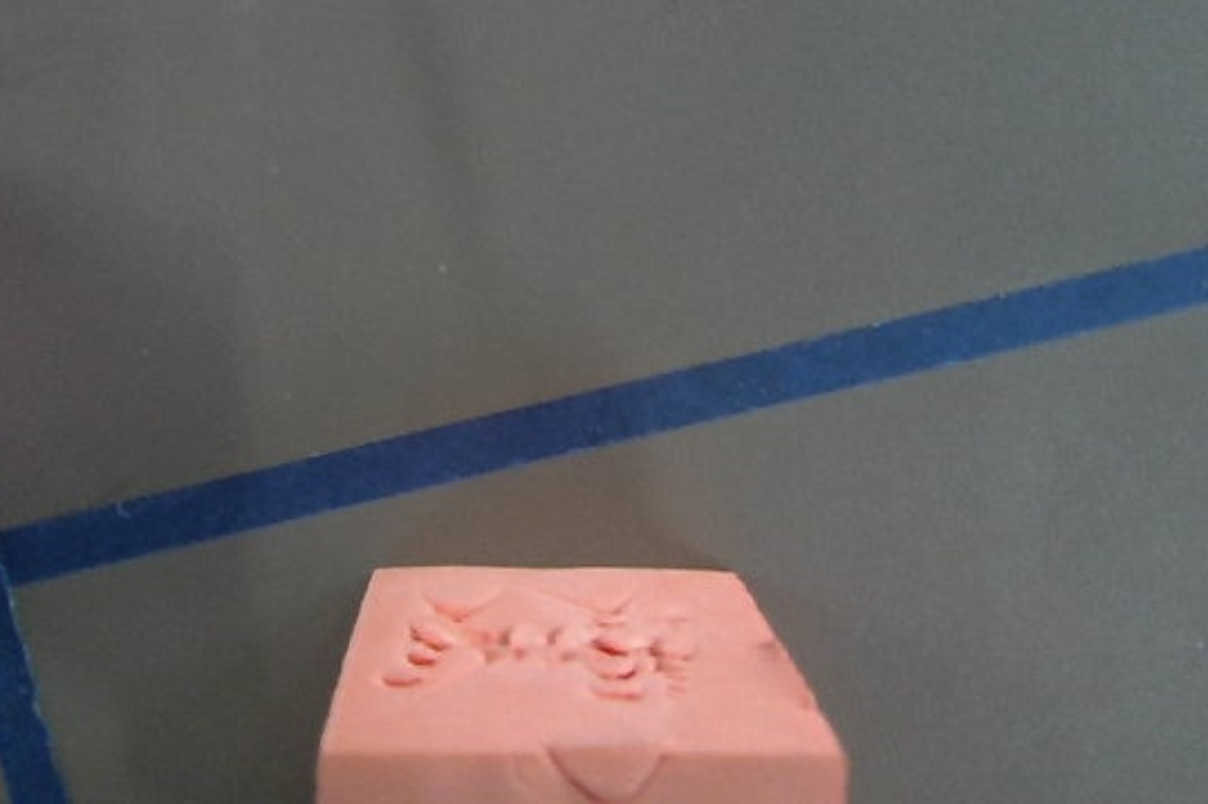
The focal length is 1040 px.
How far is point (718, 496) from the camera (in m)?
0.18
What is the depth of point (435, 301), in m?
0.17
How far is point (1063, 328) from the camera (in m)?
0.18
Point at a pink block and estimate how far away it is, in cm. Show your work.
Pixel: (494, 686)
Endpoints: (339, 685), (805, 685)
Size in pixels = 805 - 339 = 466 px
Real size ≈ 6.0 cm
Depth = focal length * real size / size in pixels = 1040 * 6.0 / 466 = 13.4 cm
